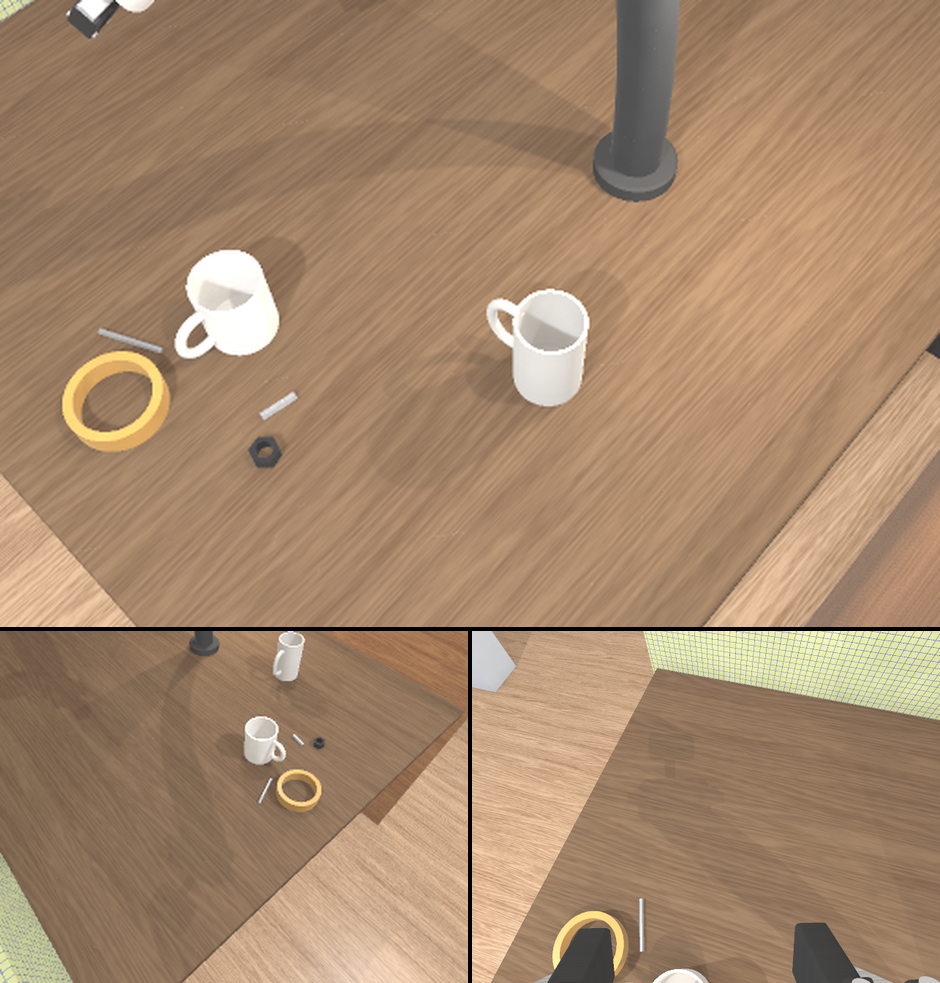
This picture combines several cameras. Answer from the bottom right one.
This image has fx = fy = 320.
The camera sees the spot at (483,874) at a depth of 1.290 m.
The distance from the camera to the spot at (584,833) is 0.524 m.
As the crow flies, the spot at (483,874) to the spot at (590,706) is 0.929 m.
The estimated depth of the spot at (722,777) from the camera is 0.557 m.
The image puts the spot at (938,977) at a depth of 0.409 m.
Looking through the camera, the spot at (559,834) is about 1.351 m away.
